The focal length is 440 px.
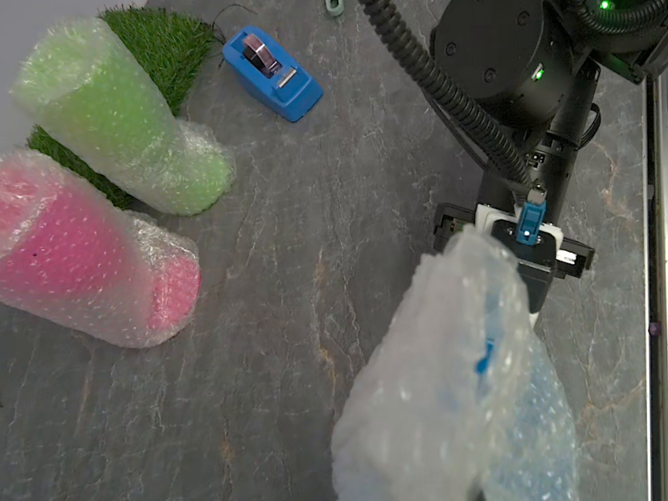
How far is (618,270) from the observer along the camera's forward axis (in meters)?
0.320

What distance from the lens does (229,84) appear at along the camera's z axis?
1.971ft

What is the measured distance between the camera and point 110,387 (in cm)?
49.9

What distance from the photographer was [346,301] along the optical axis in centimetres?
42.0

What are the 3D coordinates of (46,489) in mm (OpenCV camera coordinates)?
(-257, 209, 485)

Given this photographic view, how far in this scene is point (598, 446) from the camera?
0.288m

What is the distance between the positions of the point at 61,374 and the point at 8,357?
83mm

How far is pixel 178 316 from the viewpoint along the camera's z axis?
47.7 centimetres

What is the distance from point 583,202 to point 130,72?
0.408 metres

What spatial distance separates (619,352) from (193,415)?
1.235ft

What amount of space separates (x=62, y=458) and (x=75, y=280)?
205 millimetres

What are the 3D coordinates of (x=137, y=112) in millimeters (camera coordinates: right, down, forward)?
(-165, -115, 437)

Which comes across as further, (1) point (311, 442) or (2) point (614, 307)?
(1) point (311, 442)

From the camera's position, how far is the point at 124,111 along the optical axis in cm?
42.8

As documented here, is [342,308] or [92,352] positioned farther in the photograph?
[92,352]

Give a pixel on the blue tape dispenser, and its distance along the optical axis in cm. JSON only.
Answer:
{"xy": [271, 74], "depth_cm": 52.1}

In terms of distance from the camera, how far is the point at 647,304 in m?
0.303
